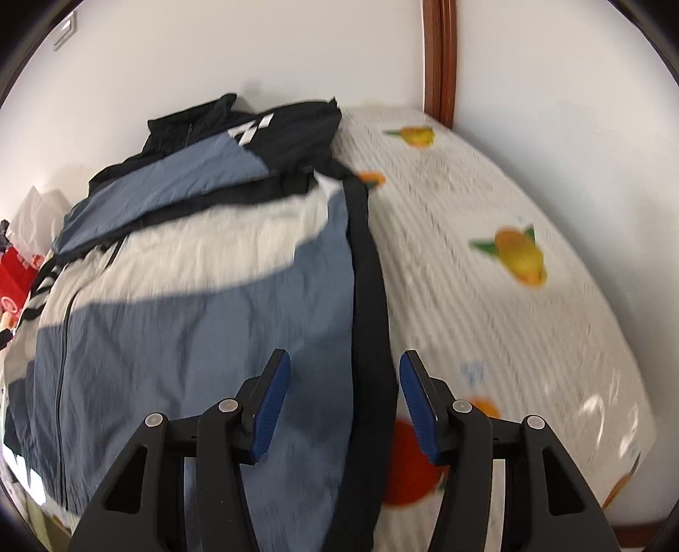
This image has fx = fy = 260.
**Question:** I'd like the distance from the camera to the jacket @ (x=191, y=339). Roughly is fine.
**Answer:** 15 centimetres

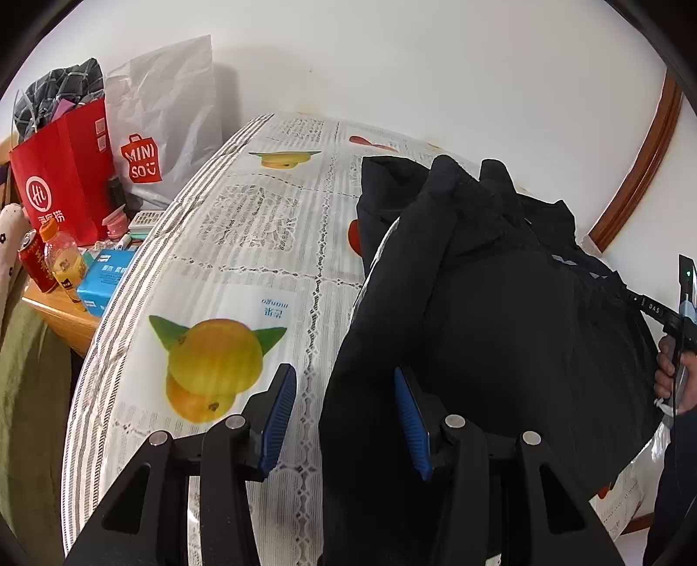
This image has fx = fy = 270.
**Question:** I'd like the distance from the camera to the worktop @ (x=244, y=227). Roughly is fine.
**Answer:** 20 centimetres

